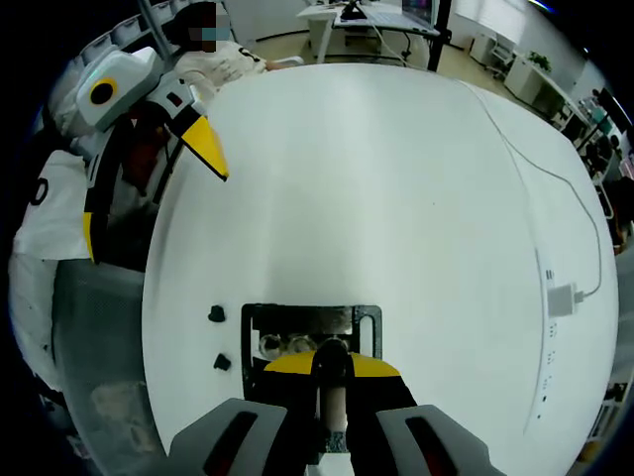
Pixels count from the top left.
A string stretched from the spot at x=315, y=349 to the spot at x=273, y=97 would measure 400 mm.
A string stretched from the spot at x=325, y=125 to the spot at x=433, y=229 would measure 206 mm.
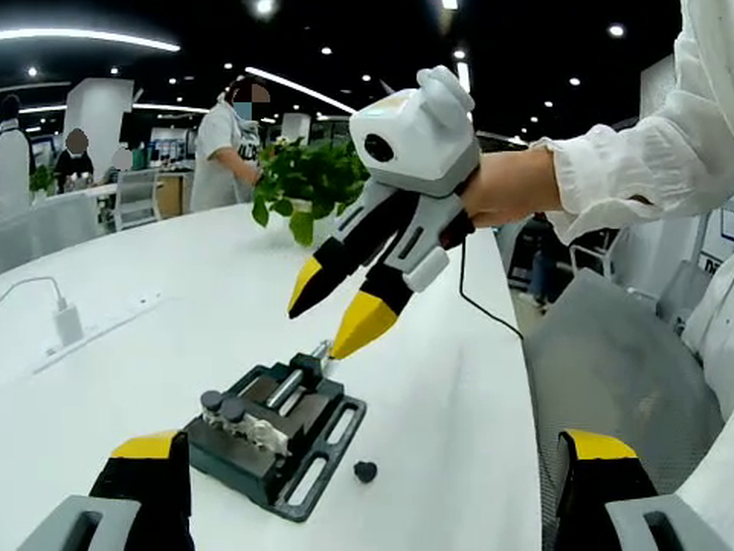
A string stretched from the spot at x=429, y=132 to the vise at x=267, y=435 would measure 235 mm.
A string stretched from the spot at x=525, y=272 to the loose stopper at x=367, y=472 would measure 3064 mm.
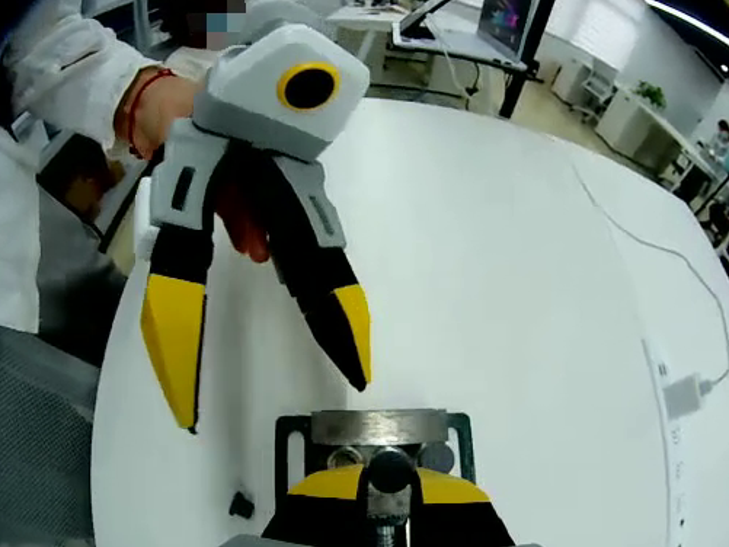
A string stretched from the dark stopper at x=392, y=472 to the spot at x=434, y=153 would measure 383 mm.
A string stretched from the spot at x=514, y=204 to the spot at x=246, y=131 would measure 322 mm.
